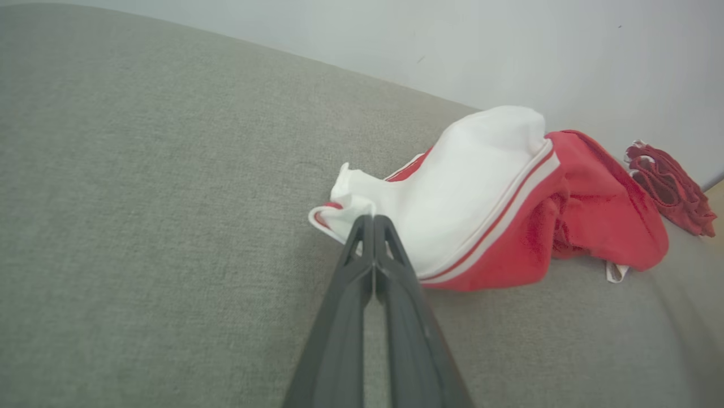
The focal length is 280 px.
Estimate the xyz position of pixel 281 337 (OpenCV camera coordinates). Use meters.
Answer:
(-0.040, 0.061, 0.133)

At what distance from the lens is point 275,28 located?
1.565 ft

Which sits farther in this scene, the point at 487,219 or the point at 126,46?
the point at 126,46

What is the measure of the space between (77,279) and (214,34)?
322mm

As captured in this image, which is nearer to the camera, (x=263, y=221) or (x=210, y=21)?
(x=263, y=221)

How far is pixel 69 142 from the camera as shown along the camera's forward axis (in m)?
0.155

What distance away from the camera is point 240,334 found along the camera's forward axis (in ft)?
0.420

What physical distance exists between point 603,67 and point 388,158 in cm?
69.7

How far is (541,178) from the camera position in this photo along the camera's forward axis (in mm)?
145

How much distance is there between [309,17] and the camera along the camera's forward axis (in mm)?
471

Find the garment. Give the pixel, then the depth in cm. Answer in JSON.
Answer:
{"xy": [480, 187], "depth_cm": 13.5}

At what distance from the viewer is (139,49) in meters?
0.245

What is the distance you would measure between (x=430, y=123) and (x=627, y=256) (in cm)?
23.5

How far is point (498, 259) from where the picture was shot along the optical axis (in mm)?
140

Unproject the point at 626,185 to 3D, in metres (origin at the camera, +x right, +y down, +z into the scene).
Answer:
(0.294, -0.033, 0.289)

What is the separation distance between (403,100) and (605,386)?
338 mm

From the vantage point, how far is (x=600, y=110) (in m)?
0.673

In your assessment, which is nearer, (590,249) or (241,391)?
(241,391)
